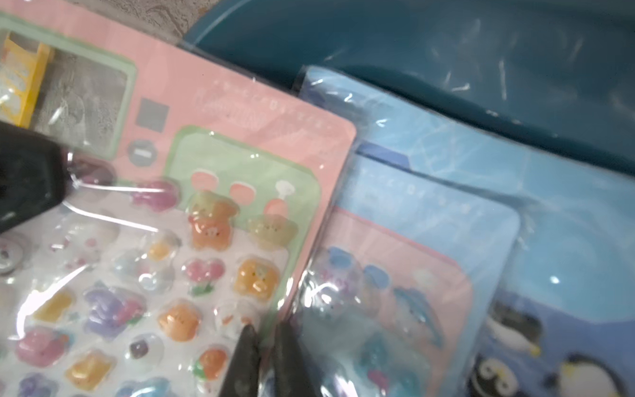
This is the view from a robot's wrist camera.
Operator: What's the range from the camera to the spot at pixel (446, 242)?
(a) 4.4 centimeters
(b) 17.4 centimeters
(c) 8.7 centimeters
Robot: c
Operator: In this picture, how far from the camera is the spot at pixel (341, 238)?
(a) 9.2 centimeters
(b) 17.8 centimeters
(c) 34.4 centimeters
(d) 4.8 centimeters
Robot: a
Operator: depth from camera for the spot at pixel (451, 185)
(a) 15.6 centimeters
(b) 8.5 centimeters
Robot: b
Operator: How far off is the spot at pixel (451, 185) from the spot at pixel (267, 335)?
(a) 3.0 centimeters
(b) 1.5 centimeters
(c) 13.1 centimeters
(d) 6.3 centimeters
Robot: d
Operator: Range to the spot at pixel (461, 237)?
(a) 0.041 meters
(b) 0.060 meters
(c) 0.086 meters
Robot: c
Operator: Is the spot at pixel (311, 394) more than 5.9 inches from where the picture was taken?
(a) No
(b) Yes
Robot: a
